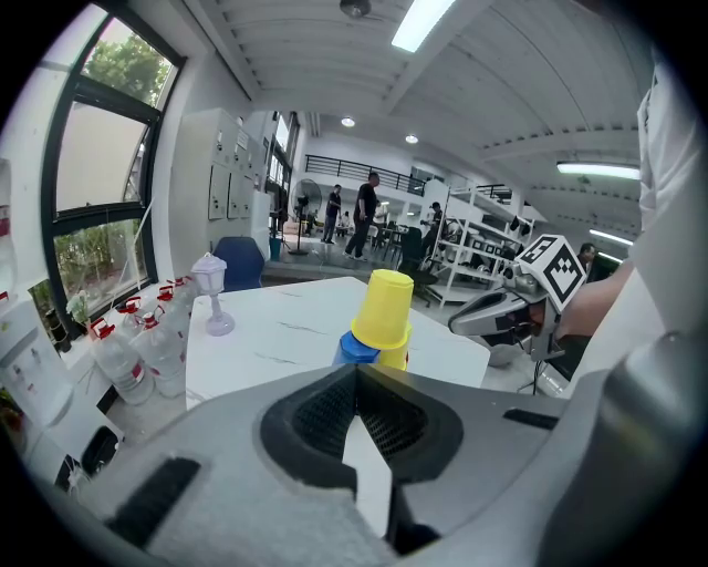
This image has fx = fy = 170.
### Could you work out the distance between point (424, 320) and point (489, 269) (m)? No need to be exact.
around 4.12m

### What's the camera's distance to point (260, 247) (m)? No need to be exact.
around 2.15m

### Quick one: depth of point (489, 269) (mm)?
around 3367mm

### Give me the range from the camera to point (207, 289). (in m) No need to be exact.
around 0.29m

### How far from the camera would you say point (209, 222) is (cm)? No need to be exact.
around 103cm

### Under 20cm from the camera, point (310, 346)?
no

